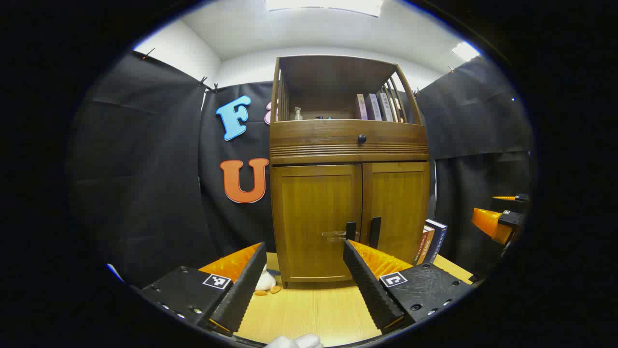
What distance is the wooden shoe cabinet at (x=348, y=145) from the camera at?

43.3 cm

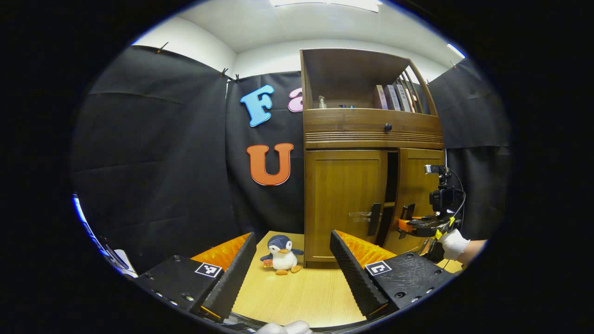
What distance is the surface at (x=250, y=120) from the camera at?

93.8 cm

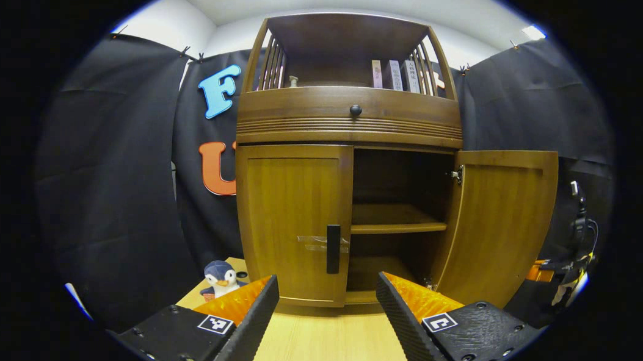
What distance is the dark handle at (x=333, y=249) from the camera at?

41.3 cm

